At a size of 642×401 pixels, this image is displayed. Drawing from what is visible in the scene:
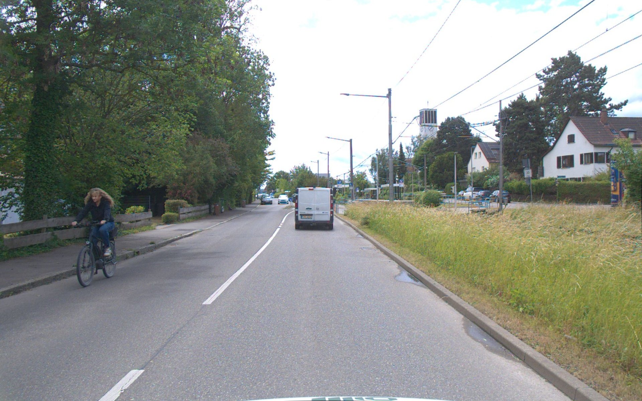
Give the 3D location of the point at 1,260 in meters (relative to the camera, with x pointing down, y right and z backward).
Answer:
(1.44, -7.69, -12.79)

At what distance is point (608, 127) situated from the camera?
66.7 meters

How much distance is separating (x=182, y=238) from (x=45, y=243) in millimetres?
6773

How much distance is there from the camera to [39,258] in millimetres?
13035

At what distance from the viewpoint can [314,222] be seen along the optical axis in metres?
24.6

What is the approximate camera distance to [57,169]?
51.3 ft

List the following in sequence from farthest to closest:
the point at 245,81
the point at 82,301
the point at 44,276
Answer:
1. the point at 245,81
2. the point at 44,276
3. the point at 82,301

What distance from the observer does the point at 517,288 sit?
7274 mm

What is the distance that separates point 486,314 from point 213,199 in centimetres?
3983

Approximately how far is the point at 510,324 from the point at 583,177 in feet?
218

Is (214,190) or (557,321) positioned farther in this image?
(214,190)

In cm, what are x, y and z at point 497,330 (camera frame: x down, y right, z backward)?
(144, 193, -611)

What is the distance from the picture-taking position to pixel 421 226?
58.3ft

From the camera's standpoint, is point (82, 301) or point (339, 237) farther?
point (339, 237)

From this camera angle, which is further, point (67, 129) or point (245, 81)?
point (245, 81)

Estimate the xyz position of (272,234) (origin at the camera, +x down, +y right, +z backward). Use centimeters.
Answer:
(143, -214, -2159)

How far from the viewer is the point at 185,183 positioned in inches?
1436

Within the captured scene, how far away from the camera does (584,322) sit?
566 centimetres

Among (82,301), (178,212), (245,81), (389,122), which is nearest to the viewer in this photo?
(82,301)

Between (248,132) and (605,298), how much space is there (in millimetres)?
44877

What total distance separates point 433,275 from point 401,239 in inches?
275

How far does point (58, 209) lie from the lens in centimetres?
1635

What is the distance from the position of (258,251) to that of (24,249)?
20.0 ft
